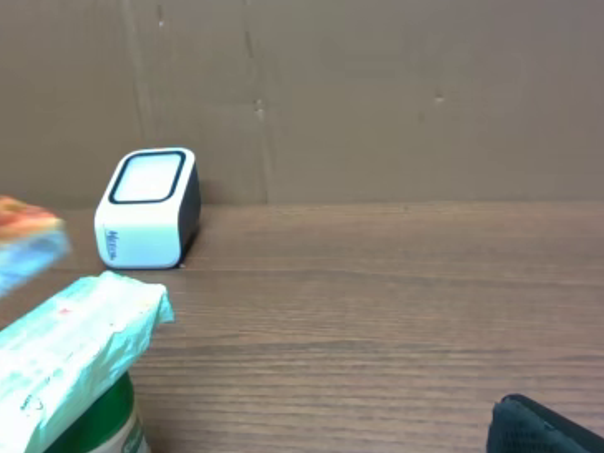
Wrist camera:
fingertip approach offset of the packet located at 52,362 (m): 0.127
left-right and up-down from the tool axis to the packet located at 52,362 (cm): left: 8.5, down: 9.1
